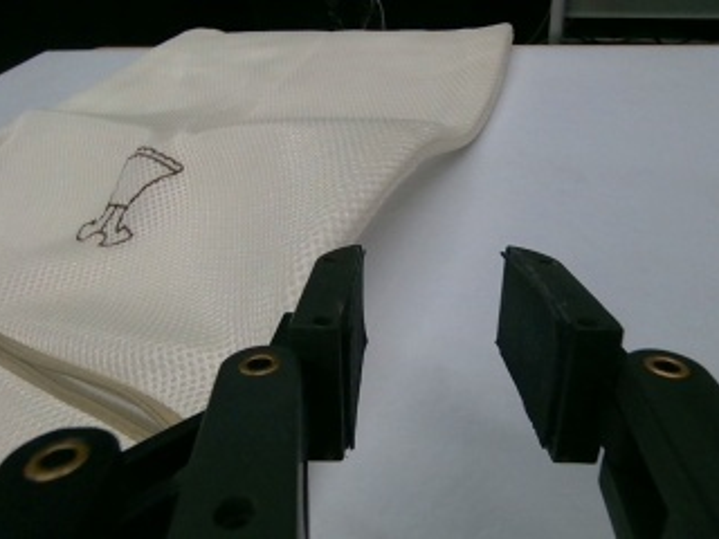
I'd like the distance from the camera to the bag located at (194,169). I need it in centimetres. About 31.1 centimetres.
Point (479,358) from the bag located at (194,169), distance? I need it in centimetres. About 21.5 centimetres.
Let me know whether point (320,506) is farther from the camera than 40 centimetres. No.
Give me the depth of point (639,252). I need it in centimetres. About 21.4 centimetres.
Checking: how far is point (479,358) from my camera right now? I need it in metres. About 0.192 metres.
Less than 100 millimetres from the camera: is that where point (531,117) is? No.
